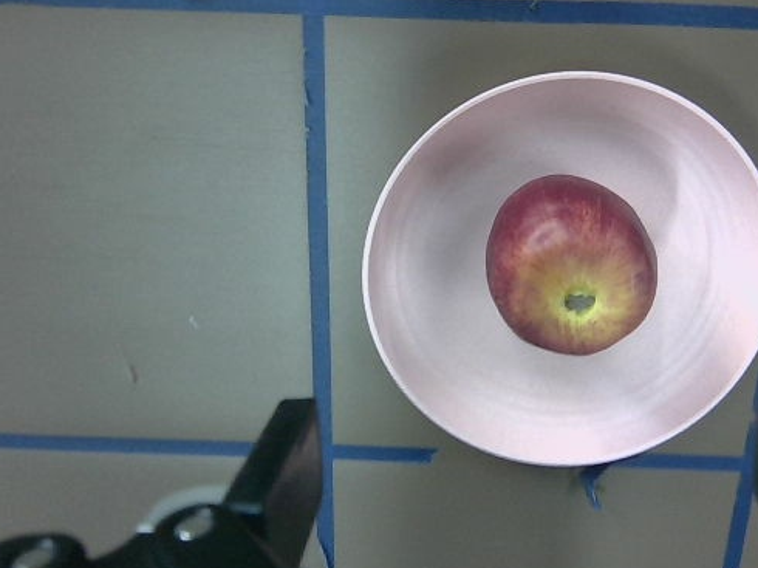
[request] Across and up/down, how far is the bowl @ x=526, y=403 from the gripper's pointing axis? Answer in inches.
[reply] 0.3 inches right, 3.5 inches down
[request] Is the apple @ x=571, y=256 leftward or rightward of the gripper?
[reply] right
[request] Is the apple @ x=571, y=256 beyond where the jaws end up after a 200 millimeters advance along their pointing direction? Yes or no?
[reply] no
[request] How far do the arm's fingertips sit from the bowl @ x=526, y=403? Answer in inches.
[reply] roughly 8.8 inches
